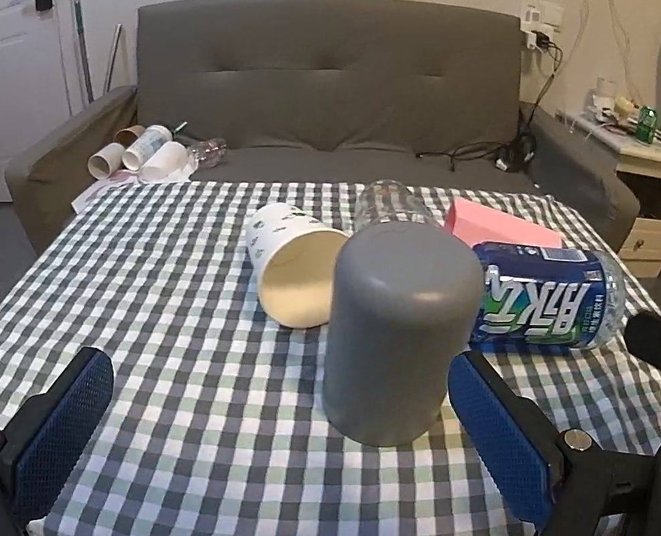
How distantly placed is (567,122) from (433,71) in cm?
54.1

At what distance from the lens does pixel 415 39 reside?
3.301 ft

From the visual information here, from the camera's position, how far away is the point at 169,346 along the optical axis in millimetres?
253

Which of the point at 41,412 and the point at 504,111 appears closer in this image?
the point at 41,412

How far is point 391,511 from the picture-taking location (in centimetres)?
17.3

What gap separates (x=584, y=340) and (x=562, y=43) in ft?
4.249

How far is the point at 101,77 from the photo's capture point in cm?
113.1

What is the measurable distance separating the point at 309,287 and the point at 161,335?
0.347 ft

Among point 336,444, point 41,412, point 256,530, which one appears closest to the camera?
point 41,412

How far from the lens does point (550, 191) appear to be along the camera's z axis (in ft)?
3.138

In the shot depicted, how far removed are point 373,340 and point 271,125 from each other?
1.049 meters

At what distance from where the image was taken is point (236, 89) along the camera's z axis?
41.69 inches

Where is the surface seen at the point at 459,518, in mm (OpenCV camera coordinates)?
(67, 124, 169)

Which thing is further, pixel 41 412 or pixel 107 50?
pixel 107 50

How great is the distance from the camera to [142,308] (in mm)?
279

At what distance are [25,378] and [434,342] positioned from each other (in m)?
0.248

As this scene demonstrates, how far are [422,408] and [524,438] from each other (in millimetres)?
122

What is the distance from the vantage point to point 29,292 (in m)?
0.275

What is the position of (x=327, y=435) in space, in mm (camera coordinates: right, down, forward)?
(0, 91, 210)

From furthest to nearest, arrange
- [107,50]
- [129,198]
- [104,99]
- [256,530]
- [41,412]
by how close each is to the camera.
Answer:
[107,50], [104,99], [129,198], [256,530], [41,412]

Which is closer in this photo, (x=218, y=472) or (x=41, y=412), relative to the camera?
(x=41, y=412)

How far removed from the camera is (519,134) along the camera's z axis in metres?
1.100

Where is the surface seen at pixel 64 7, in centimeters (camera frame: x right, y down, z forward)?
(-88.5, -88.5, 97.2)
